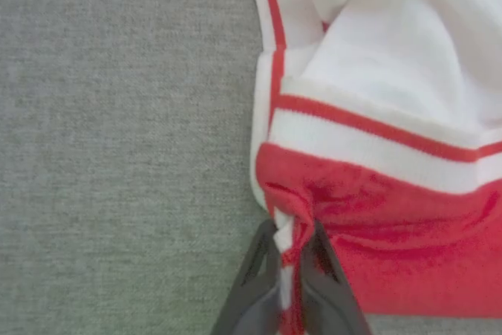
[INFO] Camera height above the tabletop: 4.3 inches.
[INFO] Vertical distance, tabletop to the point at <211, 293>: 0.0 inches.
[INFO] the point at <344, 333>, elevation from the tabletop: 1.5 inches.
